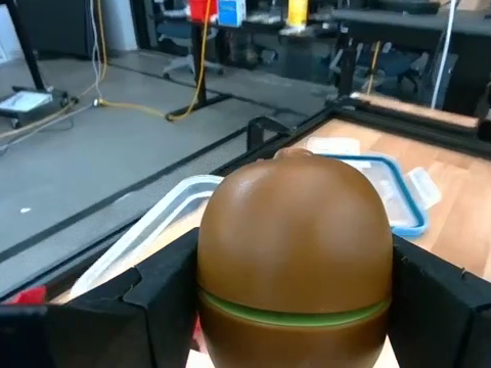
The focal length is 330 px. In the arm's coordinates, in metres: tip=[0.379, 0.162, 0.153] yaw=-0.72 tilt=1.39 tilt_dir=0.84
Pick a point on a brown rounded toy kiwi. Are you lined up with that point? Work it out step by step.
Brown rounded toy kiwi: at (295, 271)
Where the gripper would land if lowered straight down: below the picture
Error right in the picture ≈ -0.002 m
Error up in the picture ≈ -0.031 m, ignoring height (the point only appears above the landing spot because of the viewpoint)
Picture right, in the arm's axes = (cos(yaw), sin(yaw)) = (cos(-0.72), sin(-0.72)) = (0.752, -0.659)
Picture up, in the arm's axes = (-sin(yaw), cos(yaw)) = (0.659, 0.752)
Move = error right × picture right + error up × picture up = -0.002 × (0.752, -0.659) + (-0.031) × (0.659, 0.752) = (-0.022, -0.022) m
New position = tip + move = (0.379, 0.162) + (-0.022, -0.022) = (0.357, 0.140) m
Distance to move = √((-0.022)² + (-0.022)²) = 0.031 m
Lined up (within 0.02 m)? 0.031 ≥ 0.02, so no
